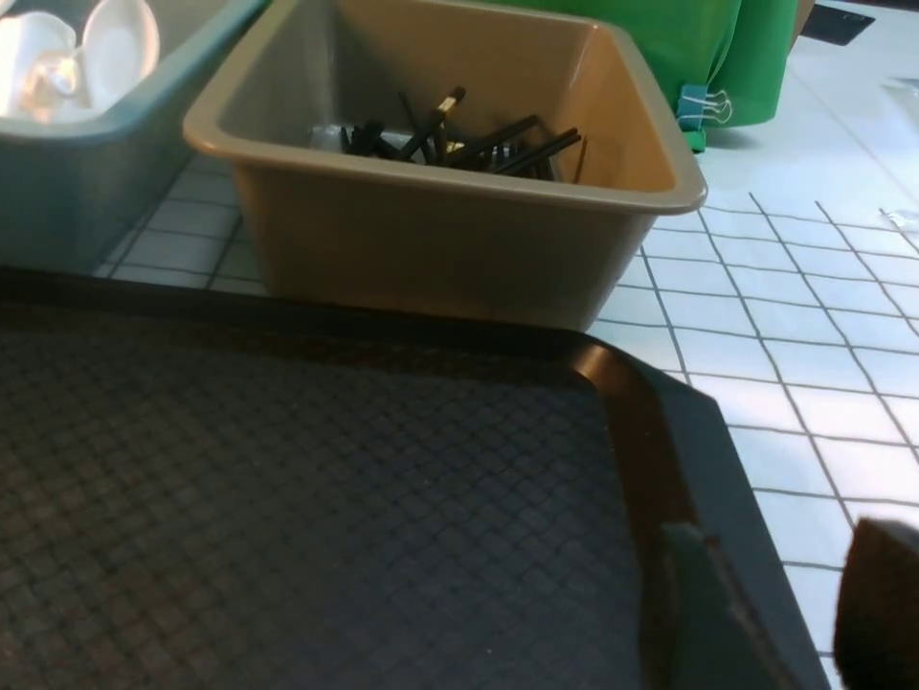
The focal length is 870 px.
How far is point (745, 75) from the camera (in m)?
0.661
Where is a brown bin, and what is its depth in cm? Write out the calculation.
Pixel: (389, 236)
Edge pixels: (185, 131), (704, 184)
Apparent size = √((704 − 185)² + (184 − 131)²) = 522 px
Actual size ≈ 22.9 cm
Depth = focal length × actual size / apparent size = 870 × 22.9 / 522 = 38.2 cm
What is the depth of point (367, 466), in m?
0.332
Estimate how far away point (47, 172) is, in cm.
36.7
